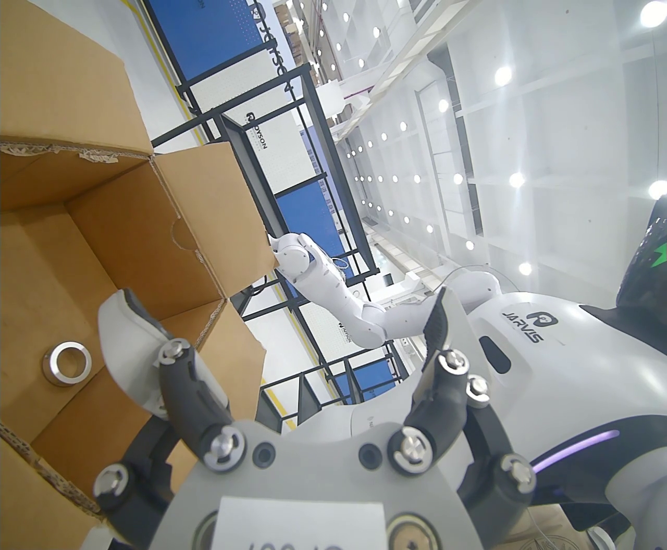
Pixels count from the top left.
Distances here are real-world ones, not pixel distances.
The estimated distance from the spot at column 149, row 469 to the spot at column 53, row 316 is 34 cm.
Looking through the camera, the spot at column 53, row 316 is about 28 cm away.
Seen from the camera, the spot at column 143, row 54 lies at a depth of 201 cm.
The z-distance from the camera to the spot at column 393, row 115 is 540 cm.
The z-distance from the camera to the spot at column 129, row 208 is 34 cm.
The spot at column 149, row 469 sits 7 cm from the camera.
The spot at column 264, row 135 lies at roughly 275 cm from the camera.
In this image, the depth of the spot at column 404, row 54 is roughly 400 cm.
